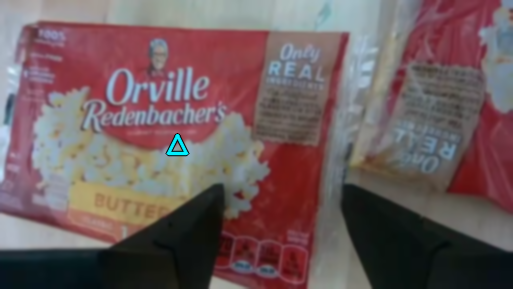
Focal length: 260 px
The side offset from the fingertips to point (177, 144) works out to 1.7 in left.
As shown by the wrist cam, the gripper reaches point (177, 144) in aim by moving up.
